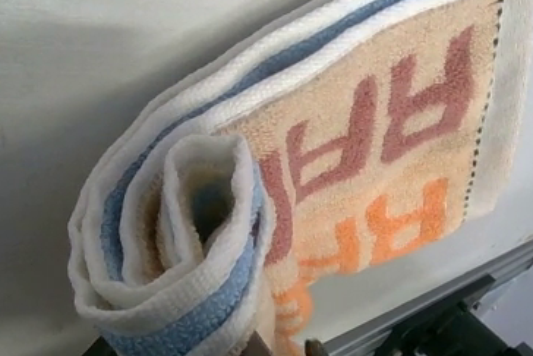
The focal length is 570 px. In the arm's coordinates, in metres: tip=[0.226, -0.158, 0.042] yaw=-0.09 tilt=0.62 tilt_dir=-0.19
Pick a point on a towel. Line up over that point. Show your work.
Towel: pixel (347, 136)
Spot straight below the gripper: (118, 231)
Offset right in the picture: about 0.071 m
Offset up in the picture: about 0.012 m
Picture right, in the arm's axes = (cos(yaw), sin(yaw)) = (cos(-0.09), sin(-0.09)) = (0.996, -0.090)
Picture up, in the arm's axes = (-sin(yaw), cos(yaw)) = (0.090, 0.996)
Move = offset right * picture right + offset up * picture up = 0.071 * (0.996, -0.090) + 0.012 * (0.090, 0.996) = (0.072, 0.006) m
Goal = tip + move = (0.226, -0.158) + (0.072, 0.006) = (0.298, -0.152) m
Length of the move = sqrt(0.072^2 + 0.006^2) = 0.072 m
Lined up already (within 0.02 m)? 0.072 >= 0.02, so no
